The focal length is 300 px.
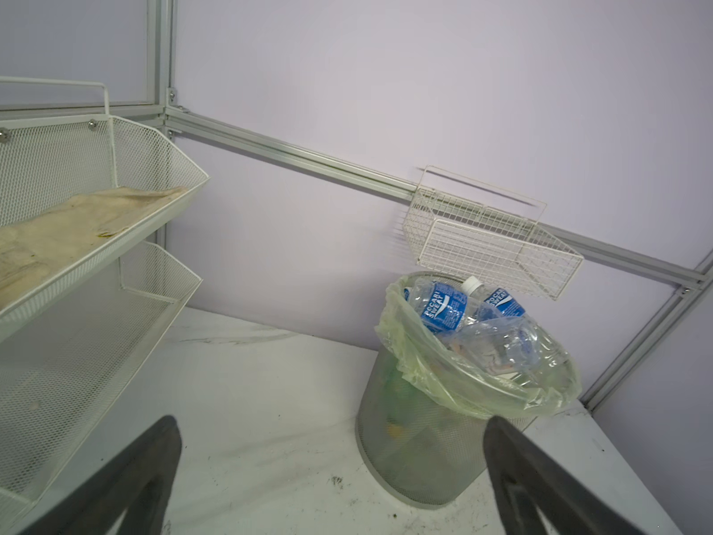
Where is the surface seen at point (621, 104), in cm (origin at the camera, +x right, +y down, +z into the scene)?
(47.3, -27.4, 57.4)

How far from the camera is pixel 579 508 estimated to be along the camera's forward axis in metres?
0.066

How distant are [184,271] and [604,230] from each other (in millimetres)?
847

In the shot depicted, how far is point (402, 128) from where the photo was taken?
0.567m

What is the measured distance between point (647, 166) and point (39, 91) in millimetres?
968

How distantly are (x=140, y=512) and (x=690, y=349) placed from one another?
106.4 centimetres

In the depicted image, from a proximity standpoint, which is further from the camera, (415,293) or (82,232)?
(415,293)

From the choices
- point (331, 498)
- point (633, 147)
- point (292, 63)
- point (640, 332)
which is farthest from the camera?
point (640, 332)

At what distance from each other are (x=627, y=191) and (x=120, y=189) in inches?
35.71

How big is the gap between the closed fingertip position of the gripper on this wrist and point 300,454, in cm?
48.6

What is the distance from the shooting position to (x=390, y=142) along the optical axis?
57.7 centimetres

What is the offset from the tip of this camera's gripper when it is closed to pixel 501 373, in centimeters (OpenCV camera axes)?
(17.5, 6.6, 27.3)

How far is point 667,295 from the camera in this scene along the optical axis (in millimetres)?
779

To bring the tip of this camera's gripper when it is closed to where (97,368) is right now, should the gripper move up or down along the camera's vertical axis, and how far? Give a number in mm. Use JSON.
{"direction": "down", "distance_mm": 75}

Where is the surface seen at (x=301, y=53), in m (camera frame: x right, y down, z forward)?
(-0.096, -0.344, 0.505)

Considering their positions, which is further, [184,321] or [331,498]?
[184,321]

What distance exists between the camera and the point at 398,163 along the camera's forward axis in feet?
1.956

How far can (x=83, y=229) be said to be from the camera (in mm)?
309

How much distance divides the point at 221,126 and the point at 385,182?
0.323m

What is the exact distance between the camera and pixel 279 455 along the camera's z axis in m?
0.491

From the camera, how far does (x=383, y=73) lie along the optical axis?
1.724ft

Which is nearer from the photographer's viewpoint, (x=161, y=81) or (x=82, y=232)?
(x=82, y=232)

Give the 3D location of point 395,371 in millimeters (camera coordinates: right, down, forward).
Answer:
(57, 147, 463)

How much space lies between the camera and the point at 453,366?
0.363m

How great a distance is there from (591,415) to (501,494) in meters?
1.090

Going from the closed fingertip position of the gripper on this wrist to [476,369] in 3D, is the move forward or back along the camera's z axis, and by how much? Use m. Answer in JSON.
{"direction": "forward", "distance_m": 0.258}

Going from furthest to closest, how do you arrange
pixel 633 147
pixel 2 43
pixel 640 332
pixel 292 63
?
pixel 640 332
pixel 633 147
pixel 292 63
pixel 2 43
